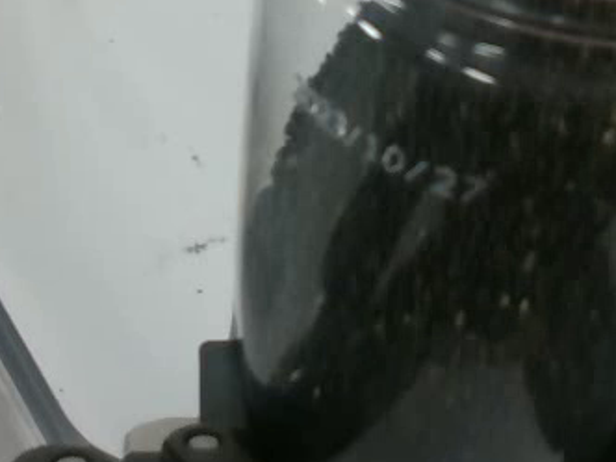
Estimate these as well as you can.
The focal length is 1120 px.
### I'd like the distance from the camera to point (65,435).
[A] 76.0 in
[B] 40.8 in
[B]

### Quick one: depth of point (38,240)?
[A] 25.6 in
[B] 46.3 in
[A]

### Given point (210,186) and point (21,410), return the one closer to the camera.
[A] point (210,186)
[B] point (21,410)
[A]

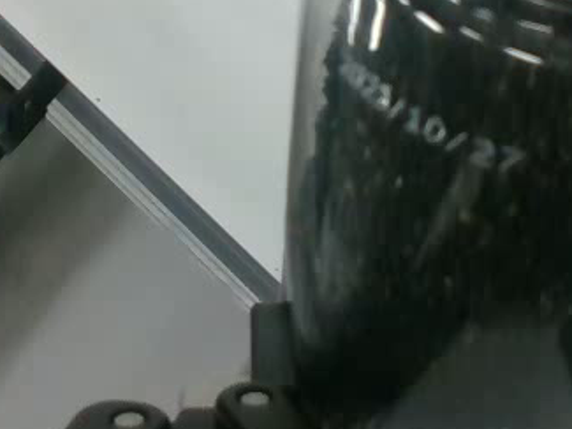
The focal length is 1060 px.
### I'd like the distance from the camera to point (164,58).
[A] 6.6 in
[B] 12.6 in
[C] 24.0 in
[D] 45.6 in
[C]

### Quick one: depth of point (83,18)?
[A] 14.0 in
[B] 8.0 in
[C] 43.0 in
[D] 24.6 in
[D]

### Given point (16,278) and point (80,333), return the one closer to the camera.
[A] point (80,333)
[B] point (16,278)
[A]

